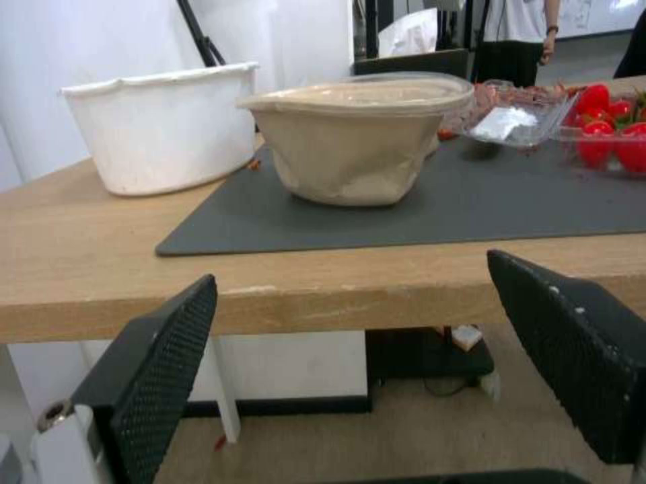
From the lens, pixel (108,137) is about 33 centimetres away.
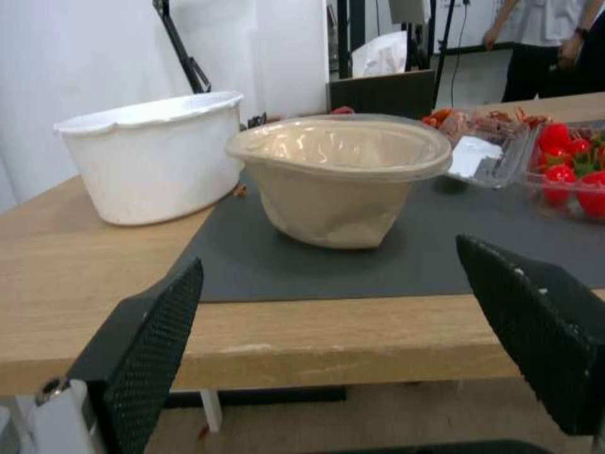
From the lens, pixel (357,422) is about 102 centimetres away.
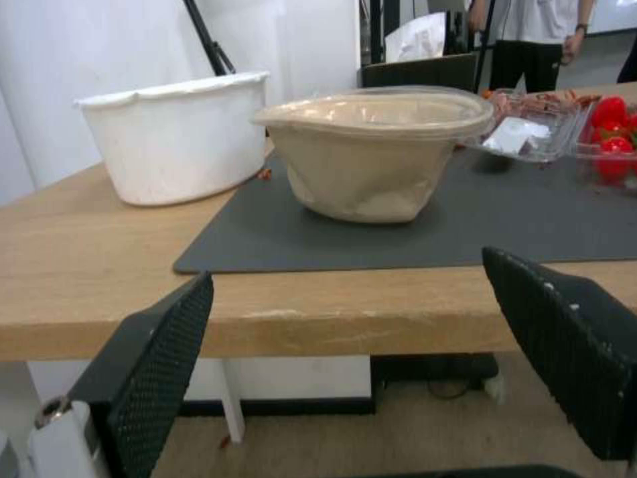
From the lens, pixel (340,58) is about 72 centimetres away.
